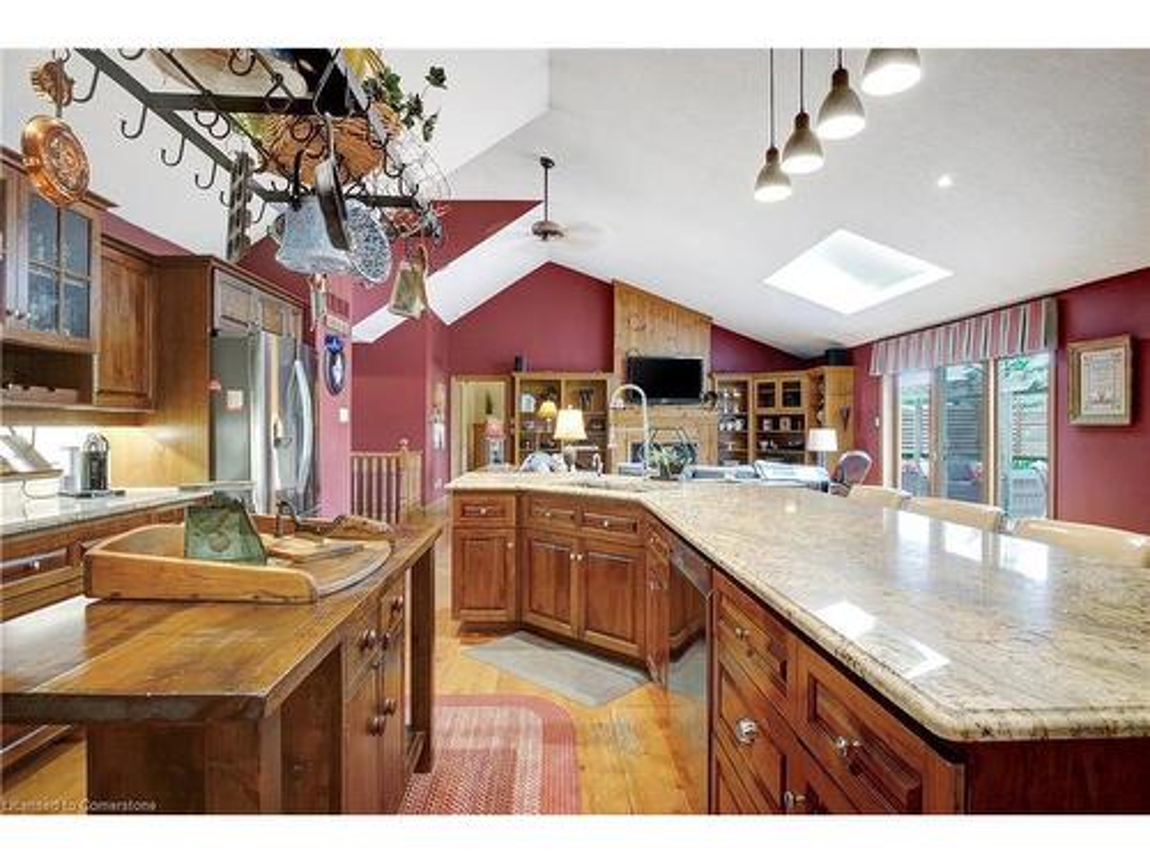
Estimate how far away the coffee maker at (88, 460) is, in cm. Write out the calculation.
Opposite edges: (88, 432), (87, 496)
True size ≈ 29.3 cm
Size in pixels = √((88 − 87)² + (496 − 432)²) = 64 px
Focal length ≈ 600 px
Distance from the camera = focal length × true size ÷ size in pixels = 600 × 29.3 ÷ 64 = 274.7 cm
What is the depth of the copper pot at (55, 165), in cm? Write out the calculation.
Opposite edges: (35, 116), (73, 204)
True size ≈ 25.4 cm
Size in pixels = √((73 − 35)² + (204 − 116)²) = 96 px
Distance from the camera = focal length × true size ÷ size in pixels = 600 × 25.4 ÷ 96 = 158.8 cm
